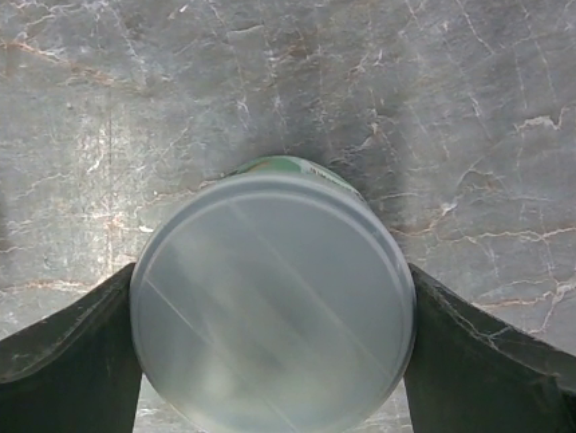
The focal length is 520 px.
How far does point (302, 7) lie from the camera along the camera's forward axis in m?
0.178

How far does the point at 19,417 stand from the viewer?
7.1cm

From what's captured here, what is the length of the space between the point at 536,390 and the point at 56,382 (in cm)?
7.2

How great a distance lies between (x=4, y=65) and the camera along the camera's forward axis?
0.182 m

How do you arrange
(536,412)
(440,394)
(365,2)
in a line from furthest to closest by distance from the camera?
1. (365,2)
2. (440,394)
3. (536,412)

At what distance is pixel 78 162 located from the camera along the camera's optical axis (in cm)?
18.8

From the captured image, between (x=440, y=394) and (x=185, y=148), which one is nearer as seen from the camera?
(x=440, y=394)

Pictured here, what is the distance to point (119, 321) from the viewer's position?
116mm

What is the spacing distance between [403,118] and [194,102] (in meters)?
0.074

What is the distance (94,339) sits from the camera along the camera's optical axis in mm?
100

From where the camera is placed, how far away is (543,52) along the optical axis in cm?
18.0

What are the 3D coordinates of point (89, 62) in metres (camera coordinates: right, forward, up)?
(-0.070, 0.182, 0.054)

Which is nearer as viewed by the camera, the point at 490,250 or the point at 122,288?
the point at 122,288

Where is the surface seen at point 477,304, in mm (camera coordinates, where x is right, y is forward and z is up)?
(72, 198, -34)

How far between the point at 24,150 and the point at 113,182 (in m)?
0.034

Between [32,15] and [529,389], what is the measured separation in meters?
0.187

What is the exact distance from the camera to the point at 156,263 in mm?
118

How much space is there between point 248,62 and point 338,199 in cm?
8.6

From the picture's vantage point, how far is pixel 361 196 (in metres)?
0.190

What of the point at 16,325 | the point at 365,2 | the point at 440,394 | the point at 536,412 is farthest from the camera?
the point at 16,325

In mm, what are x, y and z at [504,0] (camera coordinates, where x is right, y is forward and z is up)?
(73, 177, 73)

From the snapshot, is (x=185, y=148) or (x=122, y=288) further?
(x=185, y=148)

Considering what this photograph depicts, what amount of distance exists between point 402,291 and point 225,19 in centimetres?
11.3
